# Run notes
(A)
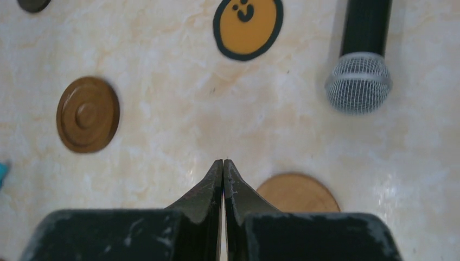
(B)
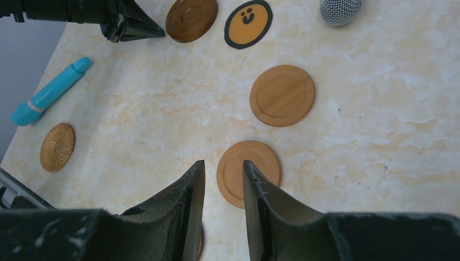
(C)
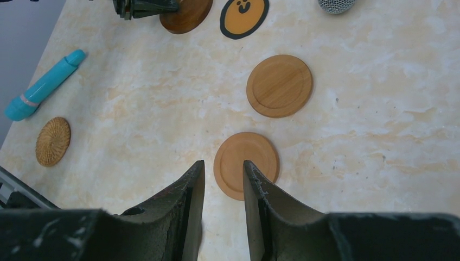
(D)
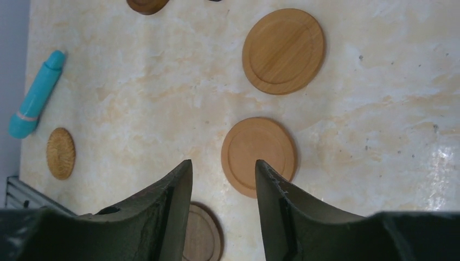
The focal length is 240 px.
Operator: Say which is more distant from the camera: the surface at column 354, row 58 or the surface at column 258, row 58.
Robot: The surface at column 258, row 58
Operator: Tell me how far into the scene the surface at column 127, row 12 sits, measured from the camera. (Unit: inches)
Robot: 15.1 in
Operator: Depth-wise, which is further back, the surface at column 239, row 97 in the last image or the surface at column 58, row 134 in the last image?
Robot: The surface at column 58, row 134 in the last image
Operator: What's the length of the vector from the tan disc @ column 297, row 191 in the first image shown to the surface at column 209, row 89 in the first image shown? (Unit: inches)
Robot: 5.9 in
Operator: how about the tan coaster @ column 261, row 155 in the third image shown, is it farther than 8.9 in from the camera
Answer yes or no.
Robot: Yes
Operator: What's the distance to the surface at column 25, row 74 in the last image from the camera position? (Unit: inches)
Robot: 24.3 in
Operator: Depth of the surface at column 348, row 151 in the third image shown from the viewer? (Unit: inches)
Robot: 10.6 in
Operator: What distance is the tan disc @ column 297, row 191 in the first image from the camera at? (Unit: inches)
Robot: 9.1 in
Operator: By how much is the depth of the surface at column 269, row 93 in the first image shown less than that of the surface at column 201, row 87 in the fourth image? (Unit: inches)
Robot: 2.1 in
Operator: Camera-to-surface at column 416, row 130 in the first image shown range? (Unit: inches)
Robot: 8.1 in
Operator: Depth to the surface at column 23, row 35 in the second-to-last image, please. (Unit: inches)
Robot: 24.1 in
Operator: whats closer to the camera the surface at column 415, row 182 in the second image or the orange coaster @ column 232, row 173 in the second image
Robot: The surface at column 415, row 182 in the second image
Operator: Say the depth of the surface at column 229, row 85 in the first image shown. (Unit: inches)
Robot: 10.6 in
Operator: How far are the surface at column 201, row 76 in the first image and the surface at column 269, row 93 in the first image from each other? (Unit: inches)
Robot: 3.4 in
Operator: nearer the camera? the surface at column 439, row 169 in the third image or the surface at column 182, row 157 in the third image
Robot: The surface at column 439, row 169 in the third image
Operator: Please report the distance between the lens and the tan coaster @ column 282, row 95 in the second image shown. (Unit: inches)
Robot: 12.7 in
